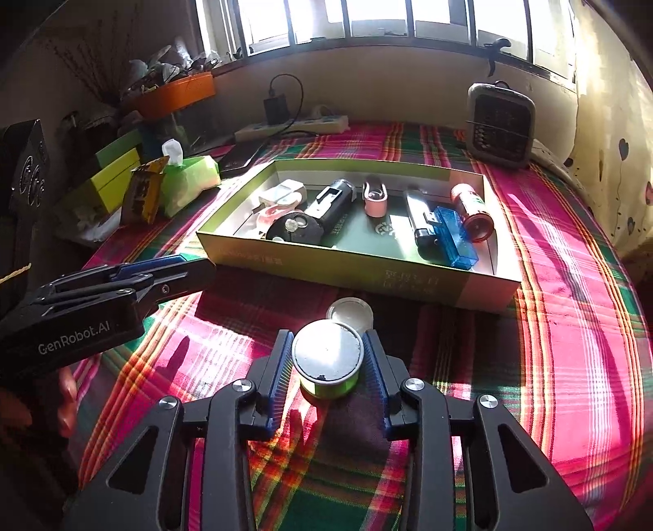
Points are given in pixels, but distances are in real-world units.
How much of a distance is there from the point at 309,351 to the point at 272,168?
23.5 cm

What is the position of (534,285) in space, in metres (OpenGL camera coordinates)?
(0.169, -0.009, -0.150)

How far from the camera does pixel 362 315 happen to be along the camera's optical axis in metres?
0.14

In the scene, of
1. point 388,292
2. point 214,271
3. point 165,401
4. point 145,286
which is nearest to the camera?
point 165,401

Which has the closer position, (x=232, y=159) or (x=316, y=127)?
(x=232, y=159)

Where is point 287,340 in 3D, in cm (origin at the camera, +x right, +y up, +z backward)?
(-1.7, -3.0, -11.0)

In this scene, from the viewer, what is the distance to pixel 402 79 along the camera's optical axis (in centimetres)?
40.2

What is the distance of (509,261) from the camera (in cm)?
13.4

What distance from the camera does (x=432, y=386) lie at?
0.246 ft

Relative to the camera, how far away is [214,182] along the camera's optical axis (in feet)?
1.03

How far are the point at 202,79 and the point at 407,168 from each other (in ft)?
1.97

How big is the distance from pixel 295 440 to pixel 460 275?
0.420ft

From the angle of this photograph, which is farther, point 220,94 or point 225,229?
point 220,94

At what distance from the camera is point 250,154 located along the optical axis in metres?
0.39

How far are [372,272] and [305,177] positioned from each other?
6.90 inches

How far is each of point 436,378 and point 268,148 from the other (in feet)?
1.49

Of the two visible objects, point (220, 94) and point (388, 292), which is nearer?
point (388, 292)

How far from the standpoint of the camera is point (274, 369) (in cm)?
8.9

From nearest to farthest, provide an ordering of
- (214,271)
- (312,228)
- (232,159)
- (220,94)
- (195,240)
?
(214,271), (312,228), (195,240), (232,159), (220,94)

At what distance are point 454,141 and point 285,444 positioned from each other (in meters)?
0.51

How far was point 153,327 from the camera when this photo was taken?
0.17m

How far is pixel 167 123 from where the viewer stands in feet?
1.49

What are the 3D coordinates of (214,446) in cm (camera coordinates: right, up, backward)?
(-2.9, -4.5, -5.0)
